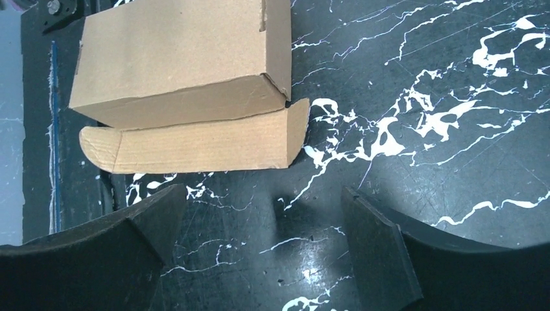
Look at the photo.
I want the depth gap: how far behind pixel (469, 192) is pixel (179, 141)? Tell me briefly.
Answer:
With pixel (469, 192) set to zero depth, pixel (179, 141) sits at 8.1 cm.
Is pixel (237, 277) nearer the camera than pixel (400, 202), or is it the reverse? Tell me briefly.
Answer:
Between pixel (237, 277) and pixel (400, 202), the one more in the foreground is pixel (400, 202).
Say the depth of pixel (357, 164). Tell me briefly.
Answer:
Pixel (357, 164) has a depth from the camera of 20.2 cm.
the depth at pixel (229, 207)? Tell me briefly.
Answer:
Pixel (229, 207) is at a depth of 23.2 cm.
